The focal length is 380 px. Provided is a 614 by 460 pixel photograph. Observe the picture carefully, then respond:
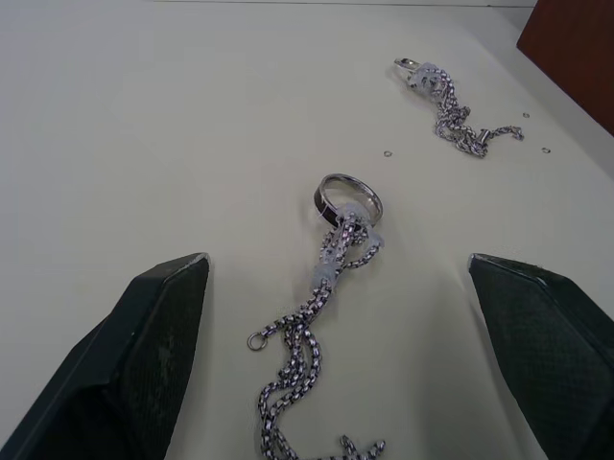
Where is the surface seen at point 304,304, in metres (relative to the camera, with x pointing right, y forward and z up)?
(0.000, 0.103, -0.020)

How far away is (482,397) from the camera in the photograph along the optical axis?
3.56 inches

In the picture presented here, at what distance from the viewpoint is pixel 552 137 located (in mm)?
161

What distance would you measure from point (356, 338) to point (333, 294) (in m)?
0.014

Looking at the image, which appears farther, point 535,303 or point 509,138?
point 509,138

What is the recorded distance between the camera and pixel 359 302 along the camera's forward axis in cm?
10.5

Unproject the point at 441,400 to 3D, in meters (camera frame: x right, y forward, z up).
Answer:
(0.032, 0.090, -0.040)

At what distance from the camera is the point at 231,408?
3.37 inches

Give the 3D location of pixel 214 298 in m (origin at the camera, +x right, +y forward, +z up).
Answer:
(-0.025, 0.103, -0.018)

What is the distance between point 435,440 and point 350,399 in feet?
0.067

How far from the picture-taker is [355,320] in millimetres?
101

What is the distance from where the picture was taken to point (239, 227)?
4.66 inches

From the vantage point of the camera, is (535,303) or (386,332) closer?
(535,303)

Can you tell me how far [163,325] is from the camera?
0.231 ft

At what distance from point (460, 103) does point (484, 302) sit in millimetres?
110

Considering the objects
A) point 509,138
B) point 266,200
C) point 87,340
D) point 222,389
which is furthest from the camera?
point 509,138

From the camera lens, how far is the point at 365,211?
121mm

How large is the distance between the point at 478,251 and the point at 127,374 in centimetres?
10.3

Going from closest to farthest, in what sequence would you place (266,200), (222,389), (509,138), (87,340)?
1. (87,340)
2. (222,389)
3. (266,200)
4. (509,138)

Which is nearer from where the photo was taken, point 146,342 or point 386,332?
point 146,342

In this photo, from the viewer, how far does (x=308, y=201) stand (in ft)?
0.417

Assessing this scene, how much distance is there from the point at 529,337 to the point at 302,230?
6.7 cm

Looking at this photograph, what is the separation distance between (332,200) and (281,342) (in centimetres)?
5.1
